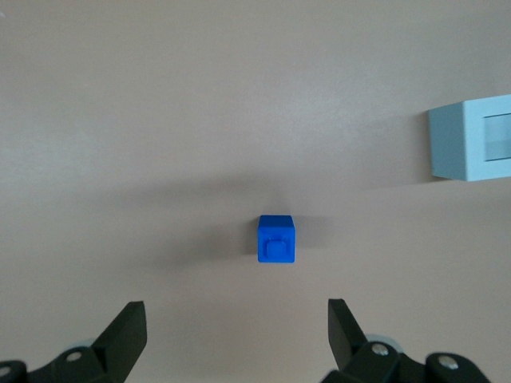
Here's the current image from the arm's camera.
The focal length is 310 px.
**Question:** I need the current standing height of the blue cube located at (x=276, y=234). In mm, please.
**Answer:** The blue cube located at (x=276, y=234) rises 73 millimeters from the table.

